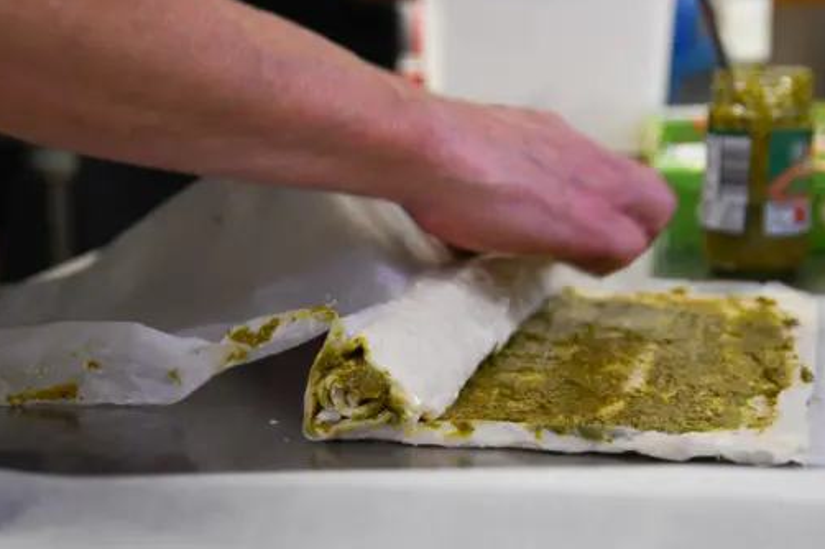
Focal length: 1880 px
### Quick one: the flatbread dough nearer the lens than the white plastic container at (554, 46)?
Yes.

### Quick one: the glass jar nearer the lens than the spot at pixel (400, 392)?
No.

### Quick one: the spot at pixel (534, 15) nearer the lens than the spot at pixel (253, 252)?
No.

### The glass jar at (758, 171) is how far from the flatbread dough at (602, 418) in millimeters? Roughly is fine.
The Euclidean distance from the flatbread dough at (602, 418) to the glass jar at (758, 171) measures 359 millimeters.

### how far the white plastic container at (554, 46) from the spot at pixel (253, 252)
I need it in millimeters. Roughly is fine.
The segment joining the white plastic container at (554, 46) and the spot at pixel (253, 252) has a length of 488 millimeters.

### I'd like the distance from the camera to the spot at pixel (789, 255). I need it in millimeters. Roughly is fine.
The spot at pixel (789, 255) has a depth from the camera of 1180 millimeters.

